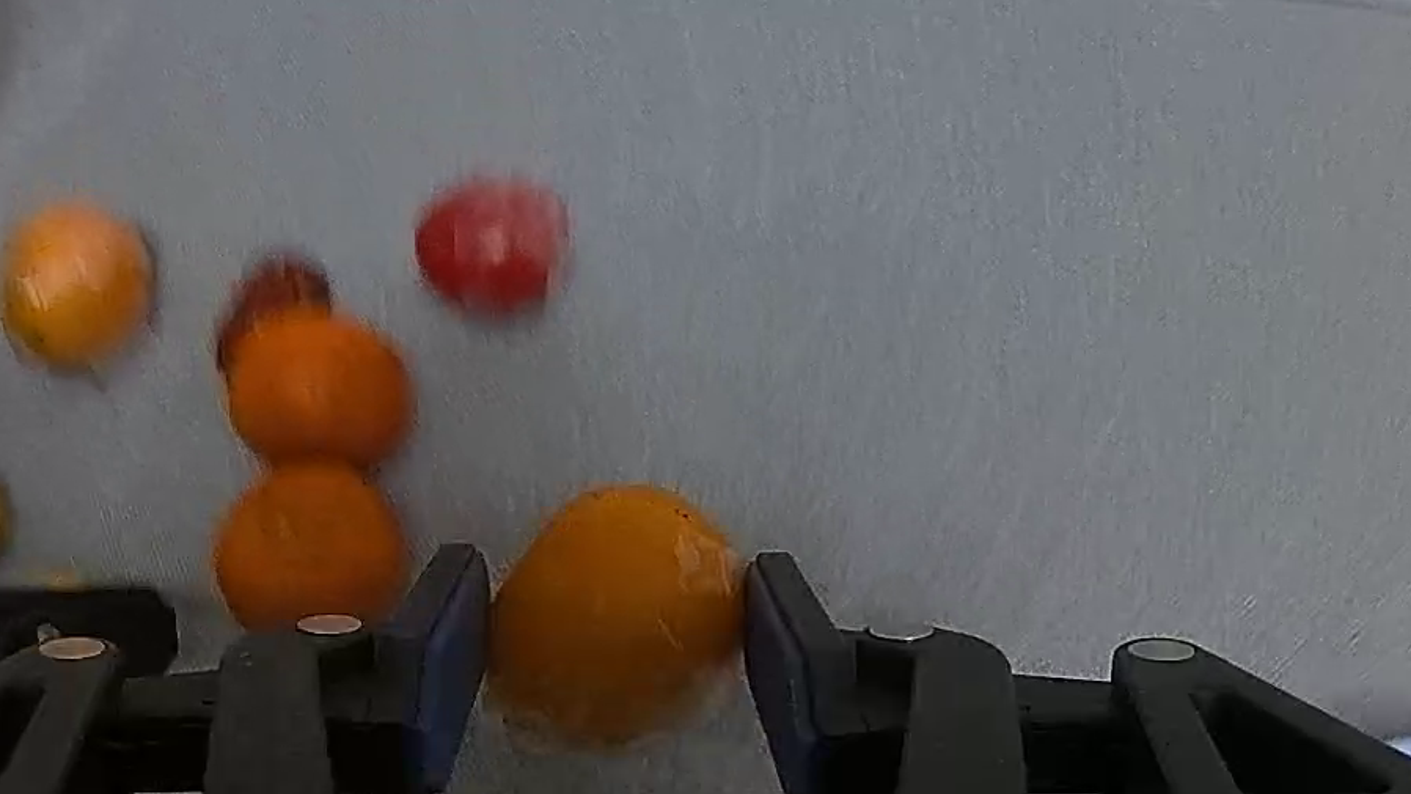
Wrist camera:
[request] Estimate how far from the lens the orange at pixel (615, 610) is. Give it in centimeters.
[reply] Roughly 13.6 centimeters from the viewpoint.
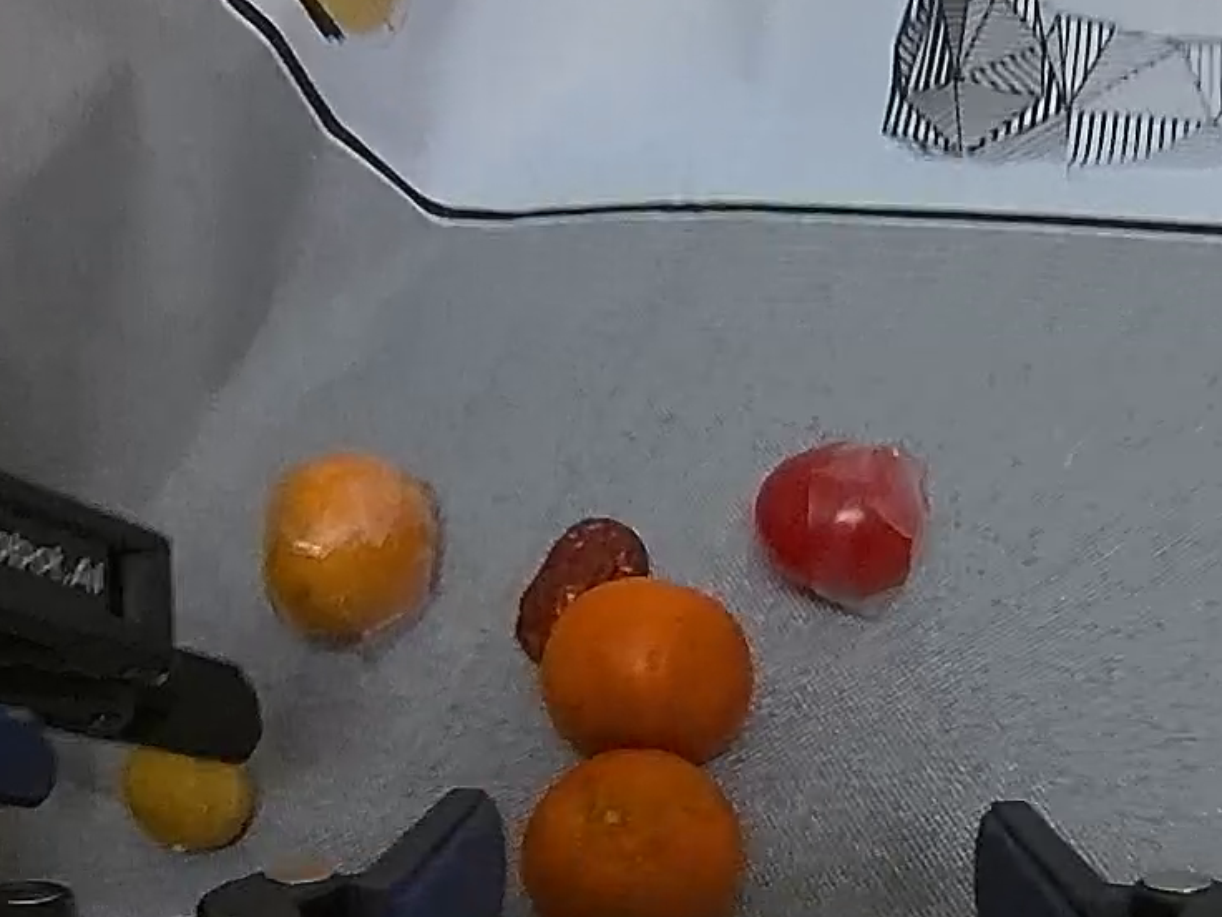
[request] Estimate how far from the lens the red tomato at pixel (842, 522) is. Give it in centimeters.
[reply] Roughly 23.4 centimeters from the viewpoint.
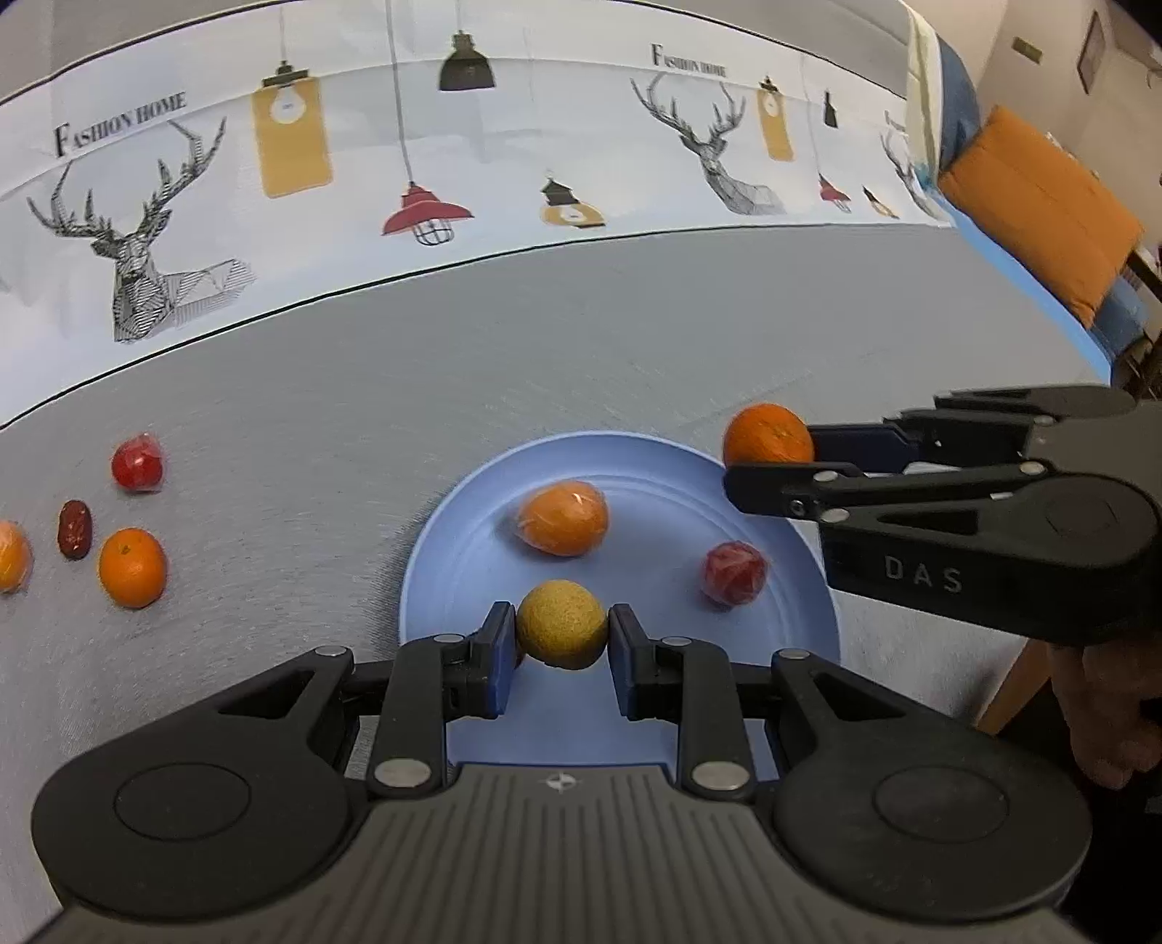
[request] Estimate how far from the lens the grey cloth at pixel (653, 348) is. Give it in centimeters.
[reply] Roughly 37.1 centimeters from the viewpoint.
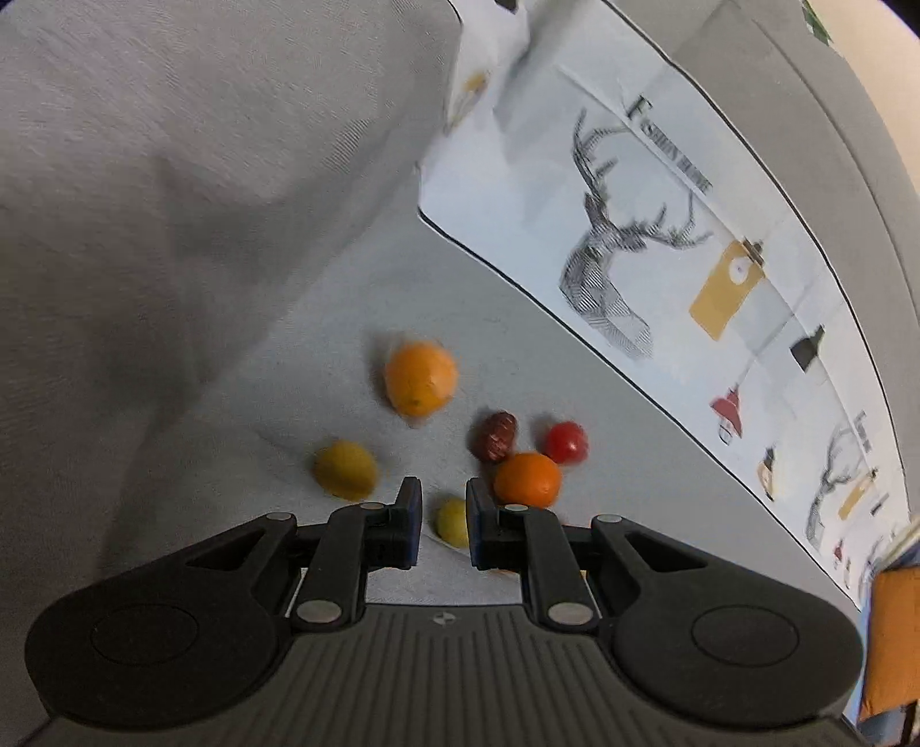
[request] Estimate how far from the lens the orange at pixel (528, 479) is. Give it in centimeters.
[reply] Roughly 22.7 centimeters from the viewpoint.
